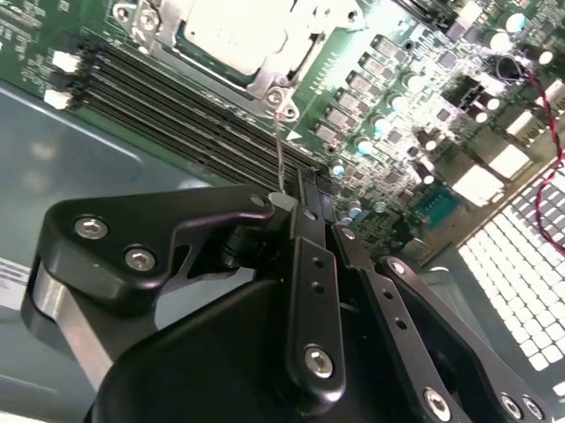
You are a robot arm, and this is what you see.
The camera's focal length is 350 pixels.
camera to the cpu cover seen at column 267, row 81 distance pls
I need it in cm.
approx. 17.7 cm
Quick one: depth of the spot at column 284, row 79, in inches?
approx. 7.1 in
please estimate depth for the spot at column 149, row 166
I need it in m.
approx. 0.200 m
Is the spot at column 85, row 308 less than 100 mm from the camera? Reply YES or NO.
YES
